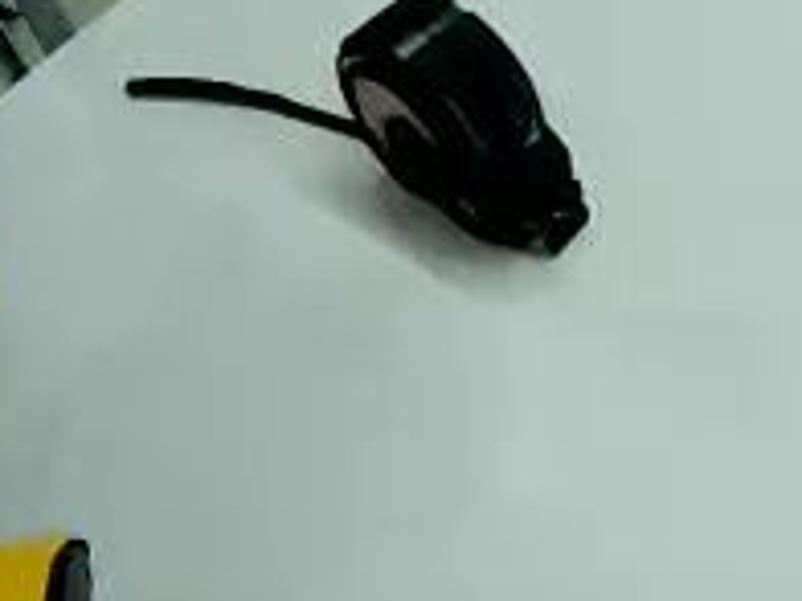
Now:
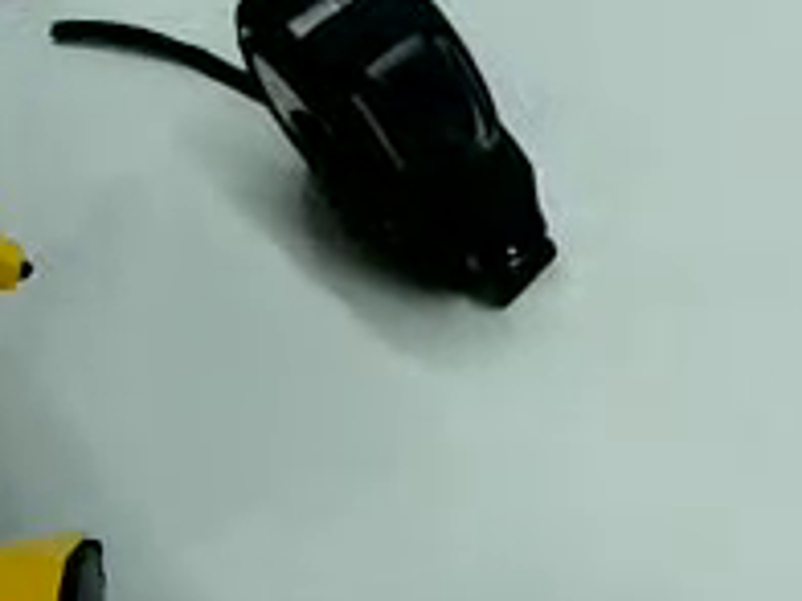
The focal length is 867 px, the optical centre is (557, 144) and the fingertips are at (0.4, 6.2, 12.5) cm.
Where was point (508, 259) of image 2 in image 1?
[555, 219]
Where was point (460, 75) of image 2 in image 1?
[518, 84]
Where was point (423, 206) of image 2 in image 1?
[488, 187]
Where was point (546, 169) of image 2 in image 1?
[578, 156]
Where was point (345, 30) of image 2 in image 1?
[436, 52]
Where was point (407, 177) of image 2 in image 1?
[483, 156]
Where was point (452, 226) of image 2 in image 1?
[510, 201]
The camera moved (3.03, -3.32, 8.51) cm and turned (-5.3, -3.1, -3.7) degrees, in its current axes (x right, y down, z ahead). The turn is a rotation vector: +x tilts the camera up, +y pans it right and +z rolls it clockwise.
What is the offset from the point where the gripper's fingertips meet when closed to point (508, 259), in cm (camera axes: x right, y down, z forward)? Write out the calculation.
Same point in image 1: (555, 219)
Lens distortion: small
With the camera's turn undone = (555, 219) rotated by (5.3, 3.1, 3.7) degrees = (600, 140)
Disparity in y = 140 − 259 = -119 px
Pixels from centre = 140 − 144 = -4 px
Depth = (focal length × move down − pixels from centre × move ahead) / disparity = (867 × (-3.32) − (-4) × 8.51) / (-119) = (-2878.44 − (-34.04)) / (-119) = -2844.4 / (-119) = 23.9 cm
Right of the camera = (x − centre x) × depth / focal length = (508 − 557) × 23.9 / 867 = -1.4 cm
Down from the camera = (y − centre y) × depth / focal length = (259 − 144) × 23.9 / 867 = 3.2 cm
Offset = (right, down, depth) − fingertips = (-1.4, 3.2, 23.9) − (0.4, 6.2, 12.5) = (-1.8, -3.0, 11.4) cm
Would the fingertips close on that exact spot? no
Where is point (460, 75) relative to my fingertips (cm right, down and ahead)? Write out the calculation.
Same point in image 1: (518, 84)
Lens distortion: small
With the camera's turn undone = (518, 84) rotated by (5.3, 3.1, 3.7) degrees = (571, 2)
Disparity in x = 571 − 460 = 111 px
Pixels from centre = 571 − 557 = 14 px
Depth = (focal length × move right − pixels from centre × move ahead) / disparity = (867 × 3.03 − 14 × 8.51) / 111 = (2627.01 − 119.14) / 111 = 2507.87 / 111 = 22.6 cm
Right of the camera = (x − centre x) × depth / focal length = (460 − 557) × 22.6 / 867 = -2.5 cm
Down from the camera = (y − centre y) × depth / focal length = (75 − 144) × 22.6 / 867 = -1.8 cm
Offset = (right, down, depth) − fingertips = (-2.5, -1.8, 22.6) − (0.4, 6.2, 12.5) = (-2.9, -8.0, 10.1) cm
Would the fingertips close on that exact spot? no
